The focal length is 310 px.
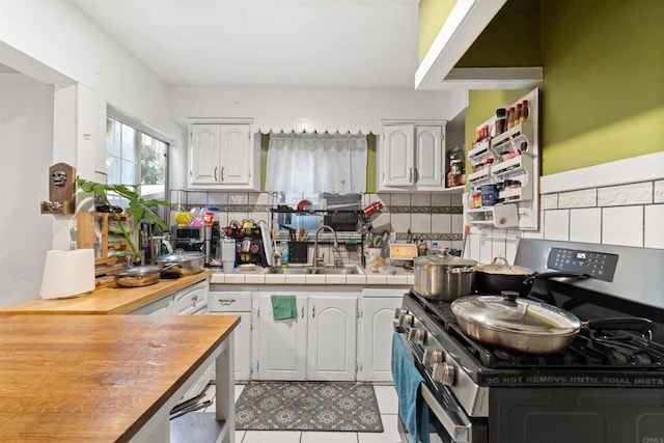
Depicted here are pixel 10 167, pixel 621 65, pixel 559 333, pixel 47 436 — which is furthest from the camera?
pixel 10 167

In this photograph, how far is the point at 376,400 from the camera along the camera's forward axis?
216 cm

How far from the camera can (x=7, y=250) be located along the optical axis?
1.97m

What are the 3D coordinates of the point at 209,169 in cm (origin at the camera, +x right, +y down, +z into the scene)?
(-114, -48, 284)

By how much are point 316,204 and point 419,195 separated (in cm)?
105

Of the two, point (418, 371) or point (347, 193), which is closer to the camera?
point (418, 371)

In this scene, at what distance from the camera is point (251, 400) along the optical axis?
214 centimetres

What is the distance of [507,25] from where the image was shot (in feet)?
4.86

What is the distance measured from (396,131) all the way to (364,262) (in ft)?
4.18

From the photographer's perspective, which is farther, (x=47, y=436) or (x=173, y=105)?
(x=173, y=105)

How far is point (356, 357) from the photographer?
2373mm

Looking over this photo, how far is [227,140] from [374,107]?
4.62ft

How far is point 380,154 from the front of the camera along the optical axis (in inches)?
114

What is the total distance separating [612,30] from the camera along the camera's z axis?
110 centimetres

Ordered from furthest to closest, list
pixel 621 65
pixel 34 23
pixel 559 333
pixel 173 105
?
1. pixel 173 105
2. pixel 34 23
3. pixel 621 65
4. pixel 559 333

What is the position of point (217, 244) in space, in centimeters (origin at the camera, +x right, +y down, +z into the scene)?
(-112, 22, 297)

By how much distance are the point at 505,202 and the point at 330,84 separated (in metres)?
1.88

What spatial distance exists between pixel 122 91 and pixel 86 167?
2.29 feet

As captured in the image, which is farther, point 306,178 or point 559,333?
point 306,178

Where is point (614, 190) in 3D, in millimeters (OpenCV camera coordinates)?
(1015, -112, 1097)

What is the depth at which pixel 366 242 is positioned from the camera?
3.01 m

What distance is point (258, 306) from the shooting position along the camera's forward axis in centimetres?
238

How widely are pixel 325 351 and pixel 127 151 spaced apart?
2.25 meters
